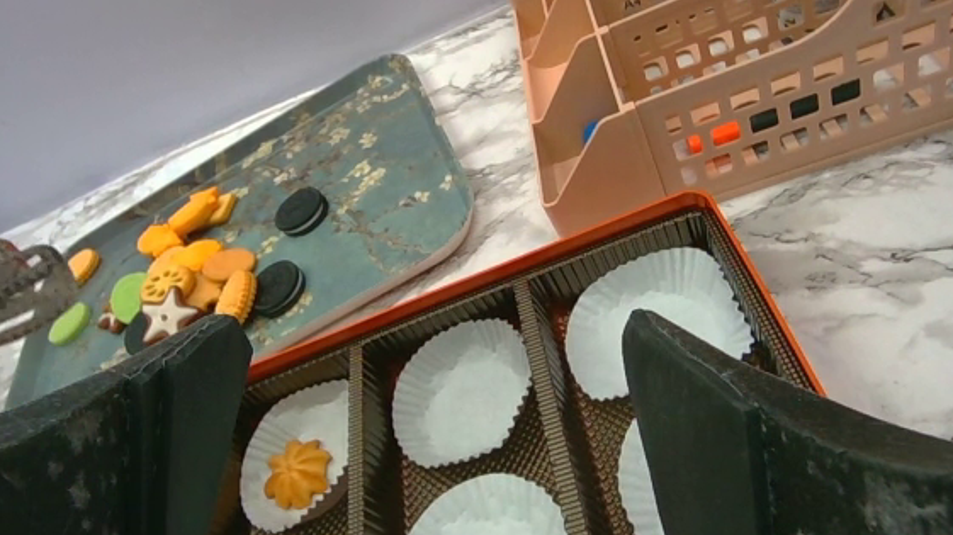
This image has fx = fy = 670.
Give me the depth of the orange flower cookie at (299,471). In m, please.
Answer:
0.385 meters
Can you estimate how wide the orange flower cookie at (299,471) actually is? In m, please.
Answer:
0.032 meters
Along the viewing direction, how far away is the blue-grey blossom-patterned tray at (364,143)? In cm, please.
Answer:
60.8 centimeters
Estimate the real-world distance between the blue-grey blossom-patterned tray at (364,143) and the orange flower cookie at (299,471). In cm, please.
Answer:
31.6 centimeters
